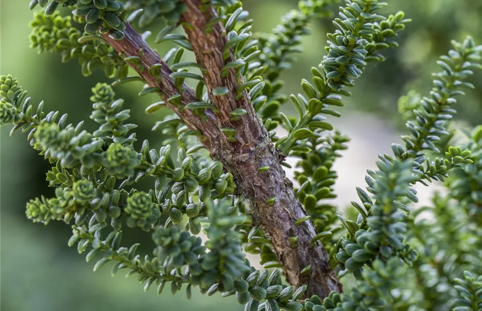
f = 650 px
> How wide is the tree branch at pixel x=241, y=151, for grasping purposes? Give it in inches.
0.7
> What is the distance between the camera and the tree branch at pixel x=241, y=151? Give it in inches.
8.7
